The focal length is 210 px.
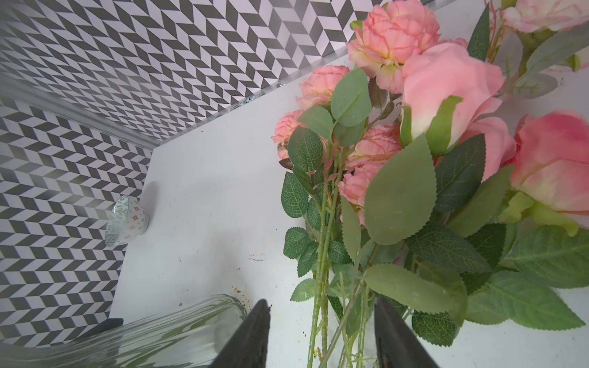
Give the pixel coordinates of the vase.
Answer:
(159, 328)

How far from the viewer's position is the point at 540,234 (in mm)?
152

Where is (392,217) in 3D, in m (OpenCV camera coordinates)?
(0.062, 0.018, 0.140)

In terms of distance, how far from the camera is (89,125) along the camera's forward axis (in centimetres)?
50.6

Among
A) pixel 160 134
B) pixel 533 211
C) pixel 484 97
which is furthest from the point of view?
pixel 160 134

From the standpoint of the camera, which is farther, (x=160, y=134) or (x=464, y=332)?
(x=160, y=134)

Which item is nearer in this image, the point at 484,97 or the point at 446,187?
the point at 484,97

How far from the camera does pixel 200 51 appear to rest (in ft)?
1.18

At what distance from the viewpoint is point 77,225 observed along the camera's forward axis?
0.50m

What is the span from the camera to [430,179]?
0.408 feet

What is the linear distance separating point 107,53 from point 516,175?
0.58 metres

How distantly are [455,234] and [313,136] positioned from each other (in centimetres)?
13.6

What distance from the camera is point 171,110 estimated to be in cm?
49.9

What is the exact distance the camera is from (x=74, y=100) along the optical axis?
0.47 meters

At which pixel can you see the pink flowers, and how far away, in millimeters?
[446, 83], 123 millimeters

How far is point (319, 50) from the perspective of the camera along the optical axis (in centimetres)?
34.8

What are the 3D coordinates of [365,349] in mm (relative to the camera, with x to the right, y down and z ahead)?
(62, 144, 197)

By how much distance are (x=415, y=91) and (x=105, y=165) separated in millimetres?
706

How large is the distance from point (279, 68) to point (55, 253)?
640 mm
